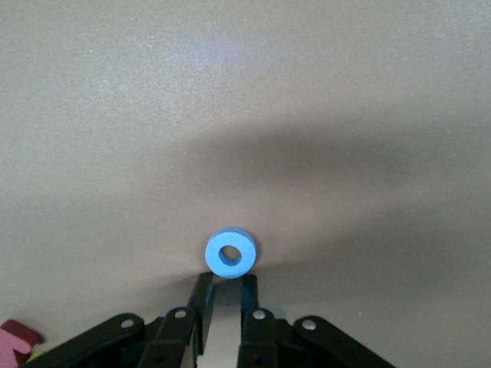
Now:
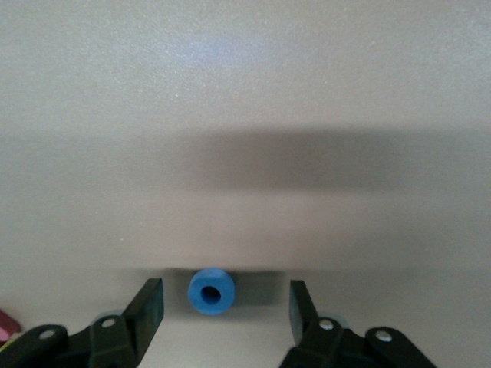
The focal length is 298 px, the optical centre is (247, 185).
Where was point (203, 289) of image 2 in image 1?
[221, 250]
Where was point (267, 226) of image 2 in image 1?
[274, 168]
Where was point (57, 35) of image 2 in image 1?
[16, 11]
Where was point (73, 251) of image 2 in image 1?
[78, 242]
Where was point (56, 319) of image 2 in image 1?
[76, 320]
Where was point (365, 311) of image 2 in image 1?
[402, 242]
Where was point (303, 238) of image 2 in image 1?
[315, 172]
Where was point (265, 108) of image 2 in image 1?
[244, 38]
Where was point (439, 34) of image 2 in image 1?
out of view
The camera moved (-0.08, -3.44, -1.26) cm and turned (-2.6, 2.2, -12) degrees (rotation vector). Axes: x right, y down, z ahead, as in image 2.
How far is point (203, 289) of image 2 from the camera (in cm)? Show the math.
In image 1: (221, 250)
Lens distortion: small
Corrected for the turn = (221, 250) rotated by (2.6, -2.2, 12) degrees = (198, 228)
Disparity in y = 228 - 289 = -61 px
Pixels from centre = 228 - 185 = 43 px
Depth = (focal length * move down - pixels from centre * move ahead) / disparity = (298 * (-3.44) - 43 * (-1.26)) / (-61) = (-1025.12 - (-54.18)) / (-61) = -970.94 / (-61) = 15.9 cm
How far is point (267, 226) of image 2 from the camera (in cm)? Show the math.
In image 1: (274, 168)
Lens distortion: small
Corrected for the turn = (274, 168) rotated by (2.6, -2.2, 12) degrees = (267, 159)
Disparity in y = 159 - 226 = -67 px
Pixels from centre = 159 - 185 = -26 px
Depth = (focal length * move down - pixels from centre * move ahead) / disparity = (298 * (-3.44) - (-26) * (-1.26)) / (-67) = (-1025.12 - 32.76) / (-67) = -1057.88 / (-67) = 15.8 cm
